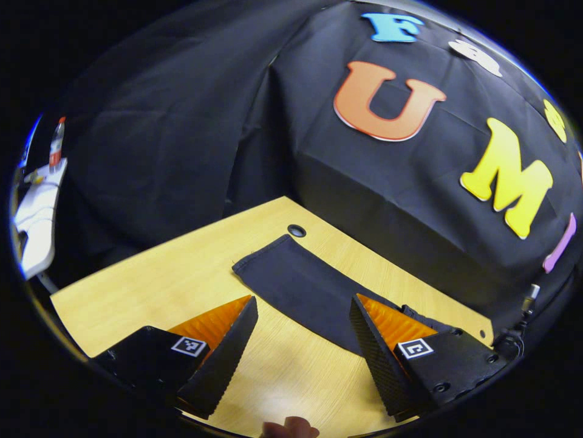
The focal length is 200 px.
> Tell me which of the surface at [189, 284] and the leg at [287, 267] is more distant from the lens. Tell me briefly.
It's the leg at [287, 267].
> what's the real distance the table at [166, 280] to the leg at [287, 267]
Measure in cm. Tell me briefly.
roughly 24.2 centimetres
> What's the length of the vector from the surface at [433, 221] to the surface at [320, 316], in cm? Tell me briefly.
Close to 42.5 centimetres.
> Ranking the table at [166, 280] and the surface at [426, 139] by distance from the camera, which comes out farther? Tell me briefly.
The surface at [426, 139] is farther.
> depth check: the surface at [322, 199] vs the surface at [193, 240], which is farther
Tell me briefly.
The surface at [322, 199], it's more distant.
> how far away is the surface at [193, 240] from the surface at [322, 199]
Measure in cm. Tell me briefly.
Straight line: 40.3 centimetres.
> What is the distance between the surface at [426, 139] and the surface at [173, 221], measured point to point, in cm? Tell me briefly.
About 92.1 centimetres.
> Find the depth of the surface at [173, 221]. Measure in cm. Tell me briefly.
About 69.0 centimetres from the camera.
